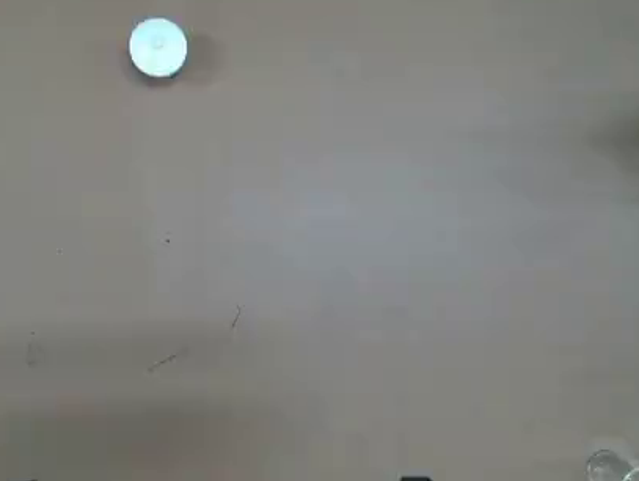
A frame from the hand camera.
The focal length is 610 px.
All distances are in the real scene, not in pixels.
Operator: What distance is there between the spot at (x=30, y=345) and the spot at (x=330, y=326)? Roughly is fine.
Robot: 0.29 m
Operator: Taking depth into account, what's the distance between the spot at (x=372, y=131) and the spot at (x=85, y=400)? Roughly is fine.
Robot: 0.38 m
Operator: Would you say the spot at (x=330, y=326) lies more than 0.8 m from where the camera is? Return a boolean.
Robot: false
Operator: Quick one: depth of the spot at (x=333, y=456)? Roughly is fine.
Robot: 0.58 m
